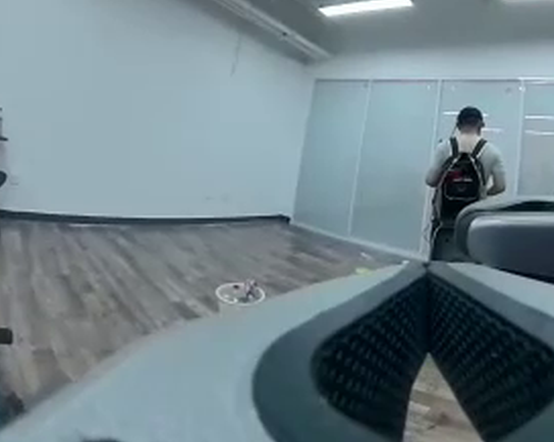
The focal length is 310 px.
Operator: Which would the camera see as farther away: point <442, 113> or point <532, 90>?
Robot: point <442, 113>
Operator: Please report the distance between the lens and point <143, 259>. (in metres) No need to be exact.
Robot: 3.0 m
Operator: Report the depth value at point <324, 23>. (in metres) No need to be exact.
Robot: 4.4 m
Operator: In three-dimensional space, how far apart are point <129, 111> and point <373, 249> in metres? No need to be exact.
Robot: 3.5 m
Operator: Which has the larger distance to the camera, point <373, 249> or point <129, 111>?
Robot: point <373, 249>
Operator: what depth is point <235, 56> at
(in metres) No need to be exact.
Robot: 4.1 m
